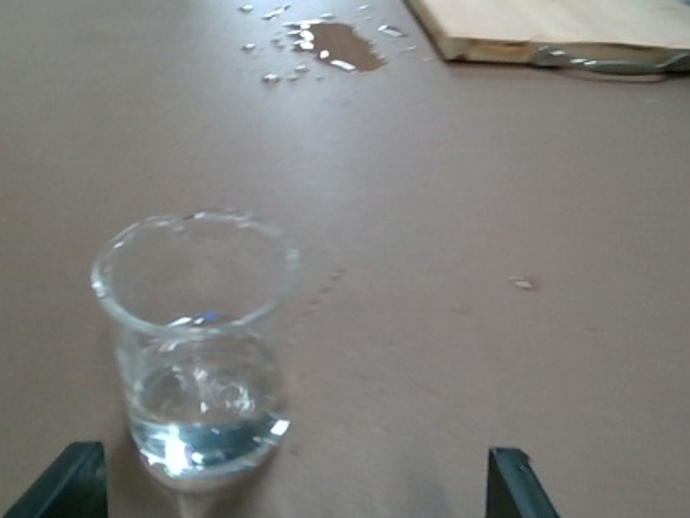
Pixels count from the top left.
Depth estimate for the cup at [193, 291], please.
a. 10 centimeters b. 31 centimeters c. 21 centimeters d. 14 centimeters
c
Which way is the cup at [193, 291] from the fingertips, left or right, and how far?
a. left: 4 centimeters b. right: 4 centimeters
a
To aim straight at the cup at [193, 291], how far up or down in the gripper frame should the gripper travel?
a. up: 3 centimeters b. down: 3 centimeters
a
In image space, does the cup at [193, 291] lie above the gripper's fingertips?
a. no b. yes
b
